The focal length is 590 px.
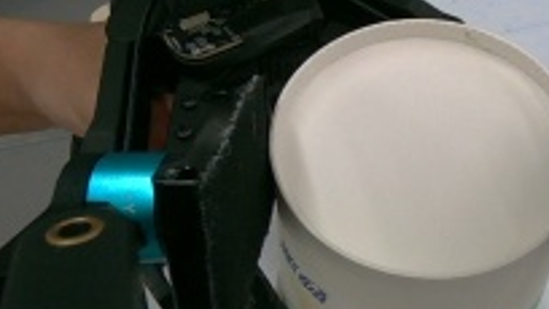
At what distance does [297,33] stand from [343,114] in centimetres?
9.2

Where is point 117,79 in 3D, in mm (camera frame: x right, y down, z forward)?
(-41, -20, 168)

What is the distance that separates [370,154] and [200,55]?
3.69 inches

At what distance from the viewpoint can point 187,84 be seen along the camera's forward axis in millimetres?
172

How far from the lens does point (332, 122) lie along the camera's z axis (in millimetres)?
93

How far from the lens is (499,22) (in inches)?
18.03

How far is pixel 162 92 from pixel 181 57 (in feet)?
0.050

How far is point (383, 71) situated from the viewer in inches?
3.82

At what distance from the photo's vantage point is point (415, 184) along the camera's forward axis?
86 millimetres

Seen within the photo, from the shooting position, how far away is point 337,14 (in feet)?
0.623

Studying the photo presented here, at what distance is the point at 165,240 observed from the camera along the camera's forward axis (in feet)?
0.248

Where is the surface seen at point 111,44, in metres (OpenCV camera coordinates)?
(-0.044, -0.031, 0.174)

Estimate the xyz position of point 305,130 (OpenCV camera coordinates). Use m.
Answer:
(0.005, -0.004, 0.093)

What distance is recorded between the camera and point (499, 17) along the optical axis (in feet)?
1.517

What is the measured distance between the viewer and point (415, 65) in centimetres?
9.7
